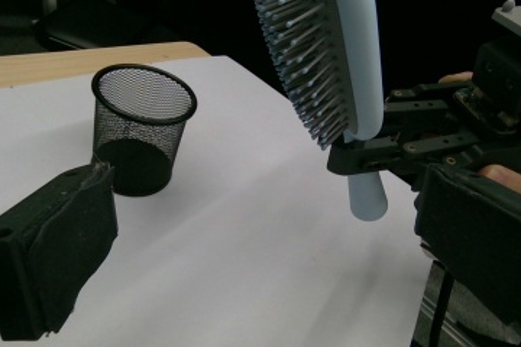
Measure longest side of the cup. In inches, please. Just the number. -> 5.0
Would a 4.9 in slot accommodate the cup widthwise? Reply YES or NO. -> YES
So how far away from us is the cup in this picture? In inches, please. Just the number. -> 12.6
